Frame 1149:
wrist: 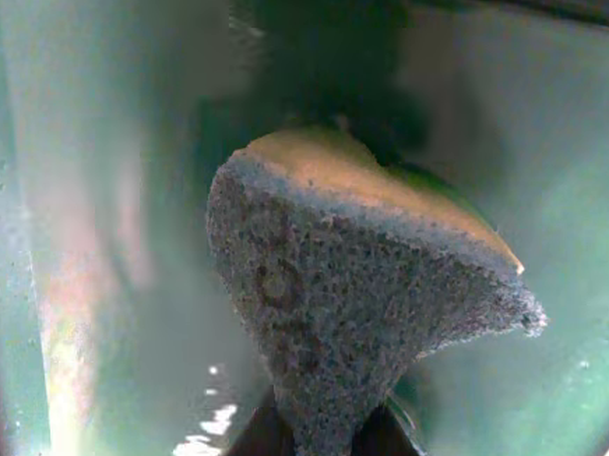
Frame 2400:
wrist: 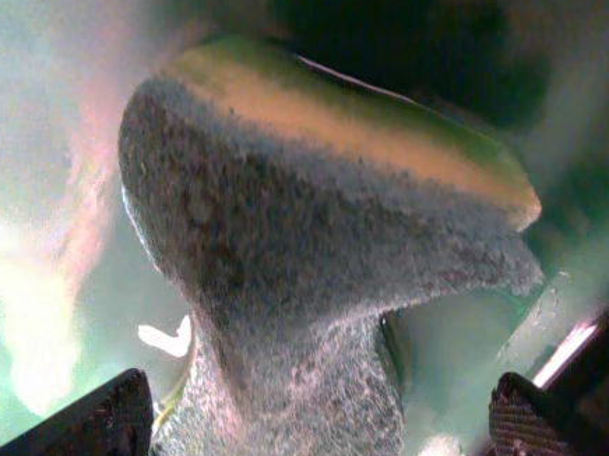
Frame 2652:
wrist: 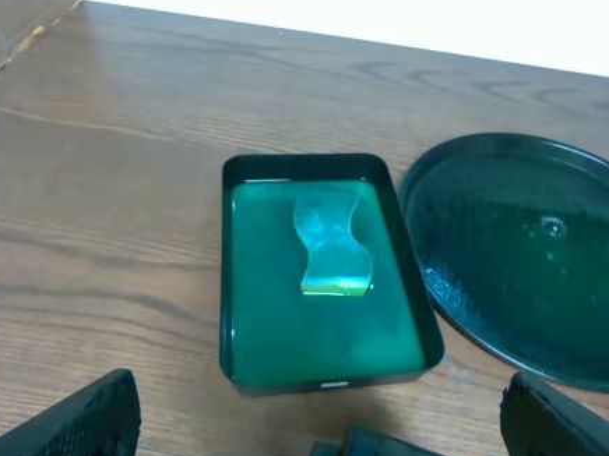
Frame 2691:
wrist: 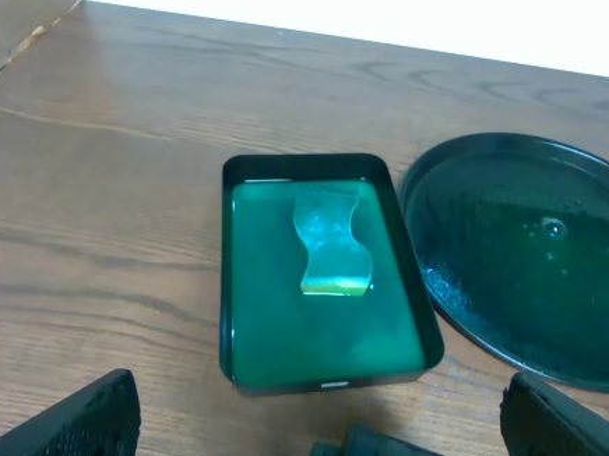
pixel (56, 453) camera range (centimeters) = 6.8
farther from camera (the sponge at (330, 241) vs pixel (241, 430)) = sponge at (330, 241)
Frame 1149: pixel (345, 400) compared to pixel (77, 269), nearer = pixel (345, 400)
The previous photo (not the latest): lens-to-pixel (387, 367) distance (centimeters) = 39.7
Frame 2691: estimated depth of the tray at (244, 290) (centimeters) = 44.1
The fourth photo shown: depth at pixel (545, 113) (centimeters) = 68.6
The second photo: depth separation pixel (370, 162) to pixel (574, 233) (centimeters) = 2.6
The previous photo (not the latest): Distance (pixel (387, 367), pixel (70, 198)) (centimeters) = 39.0
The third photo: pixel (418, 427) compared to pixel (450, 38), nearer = pixel (418, 427)
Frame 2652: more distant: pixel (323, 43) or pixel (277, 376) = pixel (323, 43)
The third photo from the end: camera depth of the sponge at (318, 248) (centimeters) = 7.0
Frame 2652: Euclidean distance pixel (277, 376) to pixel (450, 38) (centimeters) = 65.9
